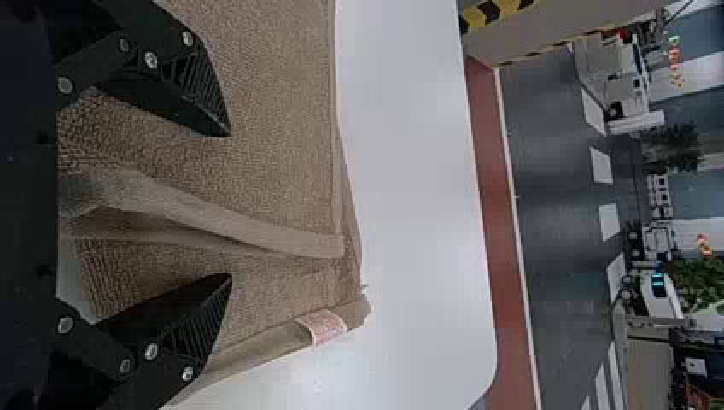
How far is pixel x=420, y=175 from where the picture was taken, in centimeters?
I'd say 40.0 centimeters.
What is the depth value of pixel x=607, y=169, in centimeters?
Roughly 679.0 centimeters from the viewpoint.
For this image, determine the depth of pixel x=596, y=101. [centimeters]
Close to 693.9 centimeters.
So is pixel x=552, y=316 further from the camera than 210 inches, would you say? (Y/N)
N.
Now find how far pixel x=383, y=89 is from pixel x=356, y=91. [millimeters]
Roughly 40 millimeters.
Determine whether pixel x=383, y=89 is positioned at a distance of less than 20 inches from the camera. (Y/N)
Y.
